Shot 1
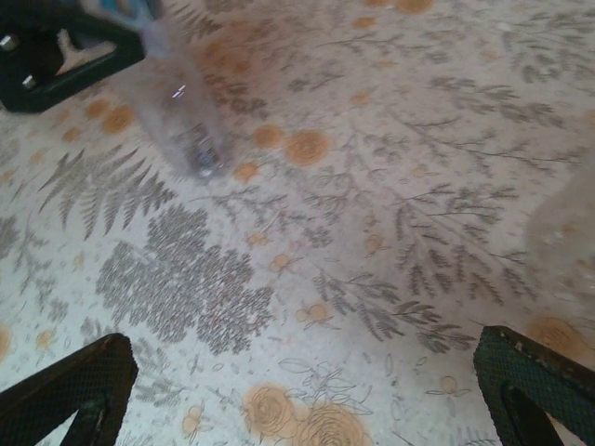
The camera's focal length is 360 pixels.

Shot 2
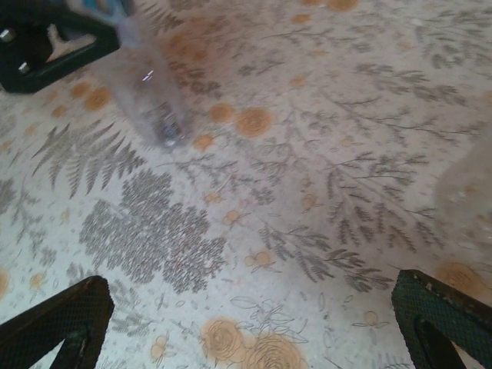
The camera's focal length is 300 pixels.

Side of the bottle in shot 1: left.
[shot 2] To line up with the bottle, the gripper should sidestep left.
